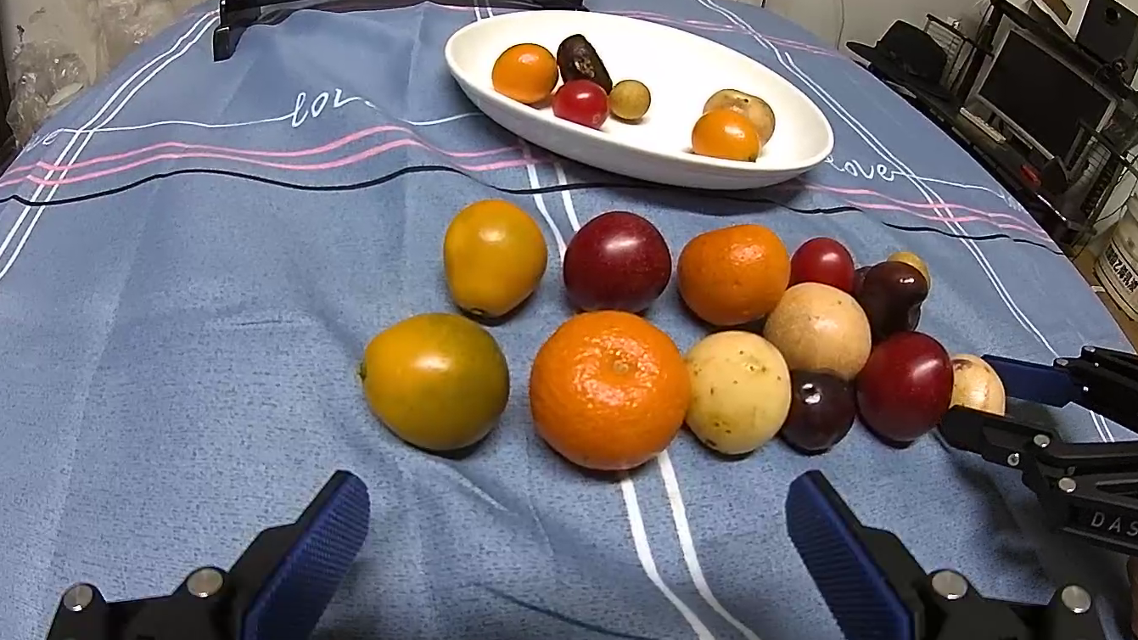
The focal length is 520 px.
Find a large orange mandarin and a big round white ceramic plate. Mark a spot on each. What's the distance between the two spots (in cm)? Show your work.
Large orange mandarin: at (610, 378), depth ≈ 13.5 cm
Big round white ceramic plate: at (686, 68), depth ≈ 38.1 cm
Difference in the image plane ≈ 23.7 cm
Depth difference = 38.1 - 13.5 = 24.6 cm
Distance = sqrt(difference in the image plane^2 + depth difference^2) = sqrt(23.7^2 + 24.6^2) = 34.2 cm
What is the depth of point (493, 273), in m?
0.172
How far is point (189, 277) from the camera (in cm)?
16.6
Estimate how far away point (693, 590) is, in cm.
12.9
